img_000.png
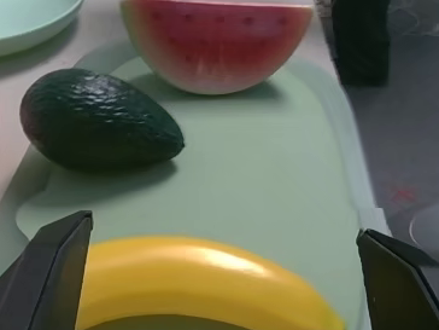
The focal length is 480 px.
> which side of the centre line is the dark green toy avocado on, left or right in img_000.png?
Left
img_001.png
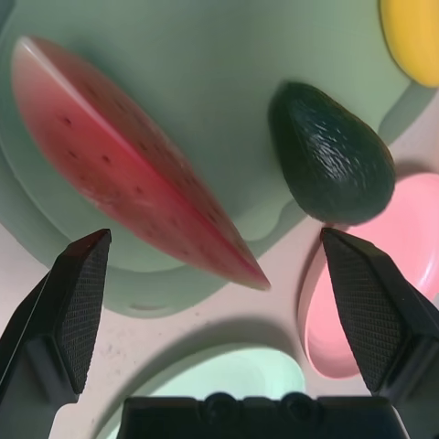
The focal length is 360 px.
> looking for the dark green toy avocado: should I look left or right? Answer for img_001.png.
Right
